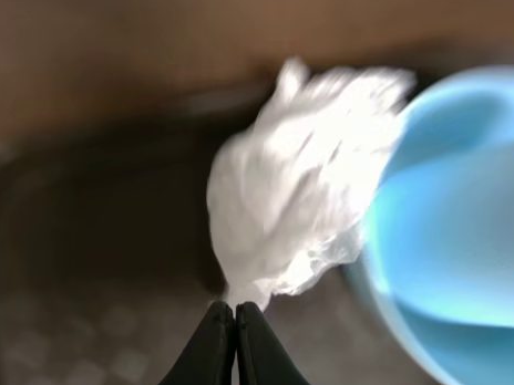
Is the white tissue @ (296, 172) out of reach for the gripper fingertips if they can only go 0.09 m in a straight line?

no

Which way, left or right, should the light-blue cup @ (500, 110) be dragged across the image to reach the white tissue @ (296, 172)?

left

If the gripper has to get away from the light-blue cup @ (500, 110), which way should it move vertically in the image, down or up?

down

